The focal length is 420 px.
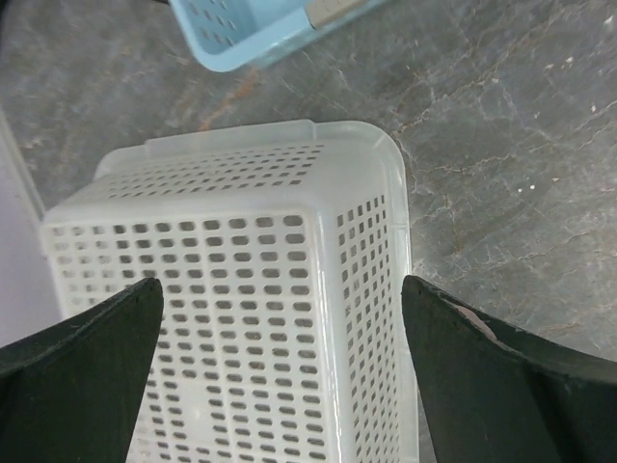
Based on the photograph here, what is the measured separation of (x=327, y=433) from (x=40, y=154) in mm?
345

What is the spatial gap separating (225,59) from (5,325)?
0.36 metres

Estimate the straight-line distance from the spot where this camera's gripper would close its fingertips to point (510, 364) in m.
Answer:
0.09

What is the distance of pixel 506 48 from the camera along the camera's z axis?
263 millimetres

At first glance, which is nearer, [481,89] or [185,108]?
[481,89]

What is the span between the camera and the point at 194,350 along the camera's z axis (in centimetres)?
24.9

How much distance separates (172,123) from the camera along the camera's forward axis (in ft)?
1.08

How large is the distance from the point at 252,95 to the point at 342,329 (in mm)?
184

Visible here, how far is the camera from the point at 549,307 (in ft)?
0.96

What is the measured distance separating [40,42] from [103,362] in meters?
0.36

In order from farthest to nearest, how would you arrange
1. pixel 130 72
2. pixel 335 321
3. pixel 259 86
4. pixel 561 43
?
pixel 130 72 → pixel 259 86 → pixel 561 43 → pixel 335 321

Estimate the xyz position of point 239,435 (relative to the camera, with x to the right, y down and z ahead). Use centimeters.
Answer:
(-4.3, 12.7, 25.5)

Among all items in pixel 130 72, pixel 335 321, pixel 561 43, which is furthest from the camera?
pixel 130 72

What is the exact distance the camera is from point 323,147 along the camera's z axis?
29.1cm

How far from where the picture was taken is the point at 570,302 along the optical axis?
0.942ft

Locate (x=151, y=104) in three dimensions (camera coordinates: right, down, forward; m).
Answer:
(-0.127, -0.103, 0.330)

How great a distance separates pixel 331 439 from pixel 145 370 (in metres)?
0.15

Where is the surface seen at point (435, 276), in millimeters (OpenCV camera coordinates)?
(91, 32, 306)

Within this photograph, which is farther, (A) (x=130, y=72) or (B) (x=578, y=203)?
(A) (x=130, y=72)

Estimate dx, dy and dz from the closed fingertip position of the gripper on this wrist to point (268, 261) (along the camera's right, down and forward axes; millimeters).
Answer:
(-12, -3, 76)

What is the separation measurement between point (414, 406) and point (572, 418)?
0.29m

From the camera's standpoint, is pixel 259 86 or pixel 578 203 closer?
pixel 578 203

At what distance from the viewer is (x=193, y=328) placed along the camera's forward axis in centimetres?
24.5

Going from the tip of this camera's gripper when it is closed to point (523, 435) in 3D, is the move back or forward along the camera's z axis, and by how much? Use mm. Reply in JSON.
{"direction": "back", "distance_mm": 73}

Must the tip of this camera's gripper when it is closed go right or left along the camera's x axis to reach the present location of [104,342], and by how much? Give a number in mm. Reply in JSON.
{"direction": "left", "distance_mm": 39}

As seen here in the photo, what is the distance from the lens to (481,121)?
0.903 feet

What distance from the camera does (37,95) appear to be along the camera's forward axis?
0.36 metres
